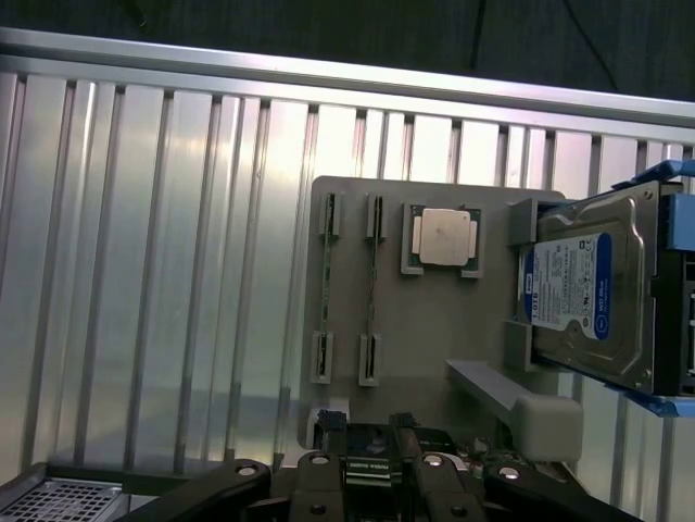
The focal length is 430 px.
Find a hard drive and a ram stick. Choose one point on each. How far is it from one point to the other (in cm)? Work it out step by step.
Hard drive: pixel (591, 288), depth ≈ 24.0 cm
Ram stick: pixel (373, 284), depth ≈ 33.7 cm
Difference in the image plane ≈ 11.8 cm
Depth difference = 33.7 - 24.0 = 9.7 cm
Straight-line distance = sqrt(difference in the image plane^2 + depth difference^2) = sqrt(11.8^2 + 9.7^2) = 15.3 cm
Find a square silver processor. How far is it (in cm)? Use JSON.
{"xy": [444, 237], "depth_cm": 32.8}
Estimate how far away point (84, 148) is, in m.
0.347
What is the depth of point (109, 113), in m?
0.348
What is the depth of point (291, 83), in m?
0.355
